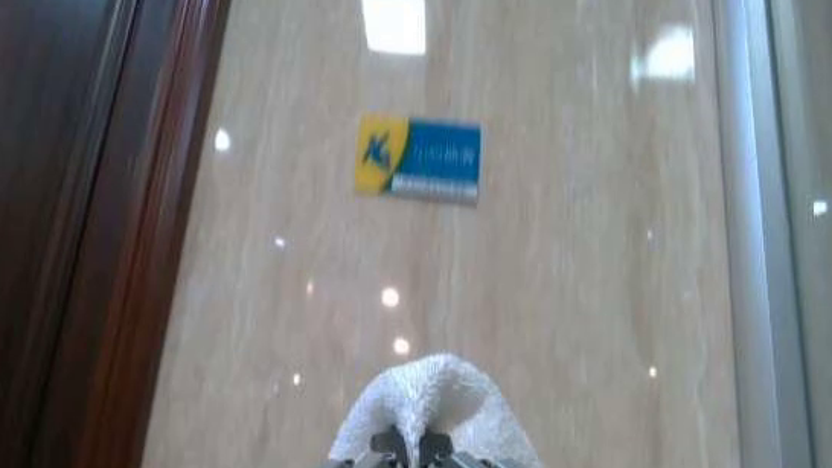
[request] The small yellow-and-blue sticker length? (in inches) Answer in JSON.
[reply] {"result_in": 4.5}
